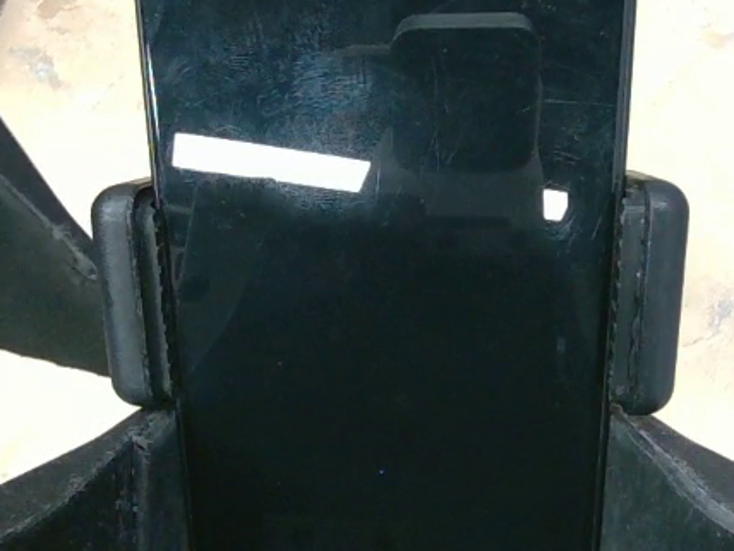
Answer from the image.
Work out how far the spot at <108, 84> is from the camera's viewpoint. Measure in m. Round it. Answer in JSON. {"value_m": 0.42}
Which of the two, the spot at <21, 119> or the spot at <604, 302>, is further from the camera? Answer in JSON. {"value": "spot at <21, 119>"}
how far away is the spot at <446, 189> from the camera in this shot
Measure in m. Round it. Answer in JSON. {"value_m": 0.11}
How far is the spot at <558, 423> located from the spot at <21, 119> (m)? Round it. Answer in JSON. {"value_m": 0.40}
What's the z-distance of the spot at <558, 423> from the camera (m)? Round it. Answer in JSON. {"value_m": 0.11}
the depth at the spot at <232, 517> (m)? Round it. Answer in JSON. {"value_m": 0.12}
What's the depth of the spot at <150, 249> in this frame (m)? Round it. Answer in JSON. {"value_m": 0.11}
